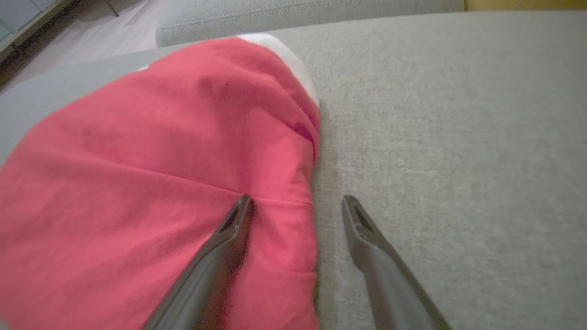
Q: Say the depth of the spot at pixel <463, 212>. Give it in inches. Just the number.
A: 4.4
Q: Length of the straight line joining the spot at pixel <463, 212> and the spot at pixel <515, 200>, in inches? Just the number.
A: 1.1
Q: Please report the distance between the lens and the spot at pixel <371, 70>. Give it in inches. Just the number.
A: 6.9
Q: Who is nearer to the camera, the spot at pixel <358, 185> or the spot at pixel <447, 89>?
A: spot at pixel <358, 185>
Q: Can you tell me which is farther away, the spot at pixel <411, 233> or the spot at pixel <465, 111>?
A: spot at pixel <465, 111>
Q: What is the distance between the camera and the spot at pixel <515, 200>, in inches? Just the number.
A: 4.4
